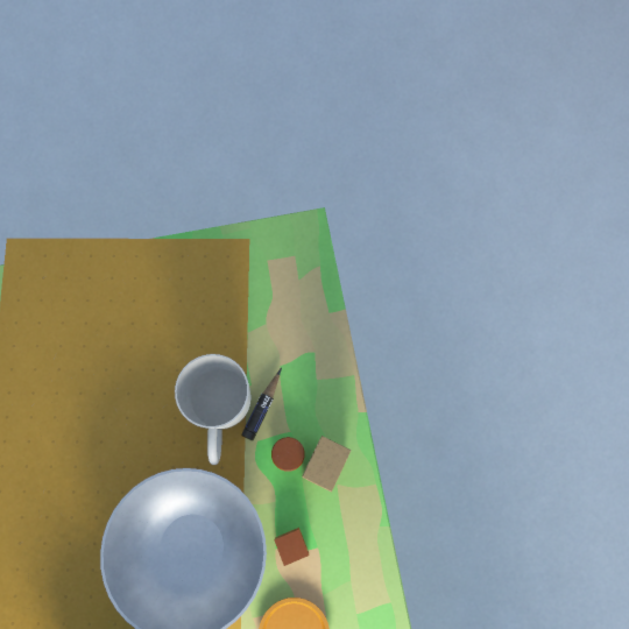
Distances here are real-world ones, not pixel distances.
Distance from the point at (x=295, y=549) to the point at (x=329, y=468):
12 cm
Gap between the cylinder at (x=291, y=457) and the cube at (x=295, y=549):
6 cm
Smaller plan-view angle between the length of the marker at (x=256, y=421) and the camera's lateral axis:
65 degrees
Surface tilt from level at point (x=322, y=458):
0 degrees
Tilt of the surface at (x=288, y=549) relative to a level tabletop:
0 degrees
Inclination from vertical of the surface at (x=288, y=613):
90 degrees
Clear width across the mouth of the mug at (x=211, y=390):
8 cm
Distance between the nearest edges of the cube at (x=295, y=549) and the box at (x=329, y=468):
5 cm
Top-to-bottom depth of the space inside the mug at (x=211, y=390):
8 cm
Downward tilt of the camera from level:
78 degrees
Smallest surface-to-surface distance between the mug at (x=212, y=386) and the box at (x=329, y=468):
9 cm
